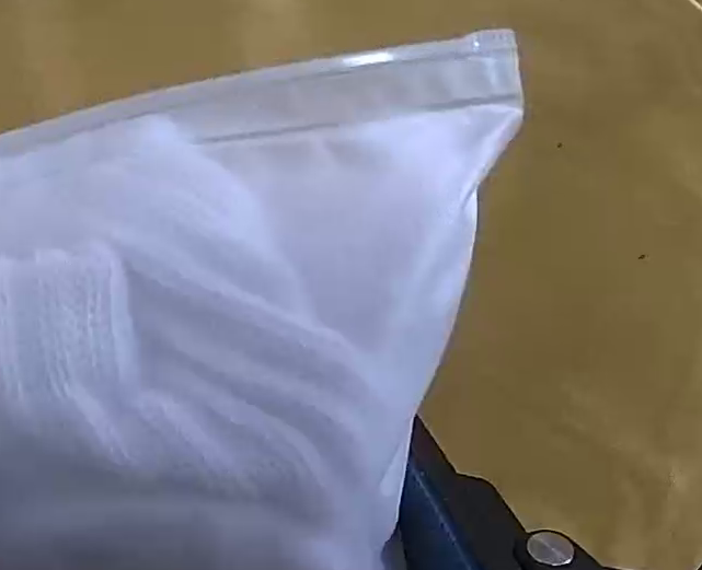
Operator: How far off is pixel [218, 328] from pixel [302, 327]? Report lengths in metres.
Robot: I'd say 0.011 m.
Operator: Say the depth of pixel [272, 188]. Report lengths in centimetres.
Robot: It's about 9.2 cm away.
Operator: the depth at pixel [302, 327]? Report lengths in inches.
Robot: 3.5 in.
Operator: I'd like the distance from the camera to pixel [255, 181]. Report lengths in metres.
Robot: About 0.092 m from the camera.
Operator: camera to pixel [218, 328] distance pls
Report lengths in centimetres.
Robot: 8.6 cm, roughly.
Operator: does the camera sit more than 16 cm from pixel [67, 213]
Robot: no
